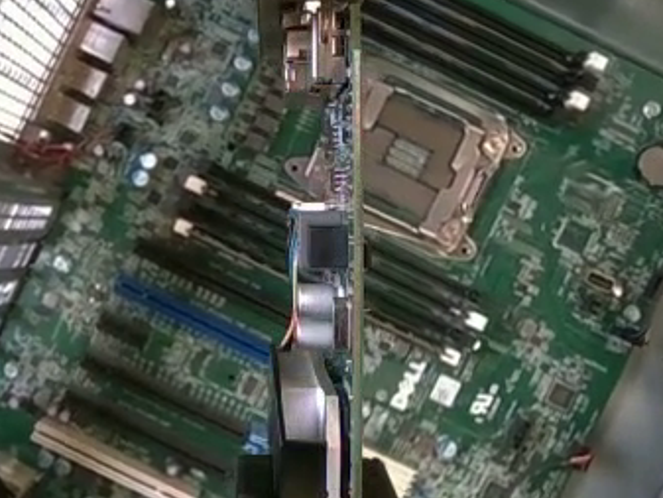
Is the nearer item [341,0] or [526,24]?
[341,0]

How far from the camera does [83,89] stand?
0.353m

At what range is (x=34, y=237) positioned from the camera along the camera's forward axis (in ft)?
1.149

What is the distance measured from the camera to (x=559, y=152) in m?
0.391

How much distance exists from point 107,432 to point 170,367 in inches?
1.74

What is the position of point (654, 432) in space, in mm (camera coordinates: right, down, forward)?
(163, 93, 411)

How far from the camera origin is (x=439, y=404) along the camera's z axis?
39.1cm

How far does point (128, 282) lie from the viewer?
0.370 m

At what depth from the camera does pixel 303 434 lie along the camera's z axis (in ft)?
0.463

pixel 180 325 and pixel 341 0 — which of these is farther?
pixel 180 325

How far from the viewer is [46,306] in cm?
36.9

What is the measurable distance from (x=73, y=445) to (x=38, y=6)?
0.204 metres

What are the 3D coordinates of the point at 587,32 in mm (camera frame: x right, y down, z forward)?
(122, -104, 384)

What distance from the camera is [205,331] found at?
370mm

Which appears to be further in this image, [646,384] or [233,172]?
[646,384]

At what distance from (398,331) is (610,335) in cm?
10.5

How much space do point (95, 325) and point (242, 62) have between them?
14.7 centimetres

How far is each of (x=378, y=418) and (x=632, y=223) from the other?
0.515ft

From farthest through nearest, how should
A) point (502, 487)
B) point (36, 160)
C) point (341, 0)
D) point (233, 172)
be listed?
point (502, 487) > point (233, 172) > point (36, 160) > point (341, 0)

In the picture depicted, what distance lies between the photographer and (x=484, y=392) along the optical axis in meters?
0.392

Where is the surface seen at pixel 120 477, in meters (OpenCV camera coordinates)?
(-0.100, 0.109, 0.363)

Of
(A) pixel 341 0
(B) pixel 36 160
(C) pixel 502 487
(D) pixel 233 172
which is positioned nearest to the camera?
(A) pixel 341 0

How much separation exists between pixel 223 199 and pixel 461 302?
0.412ft
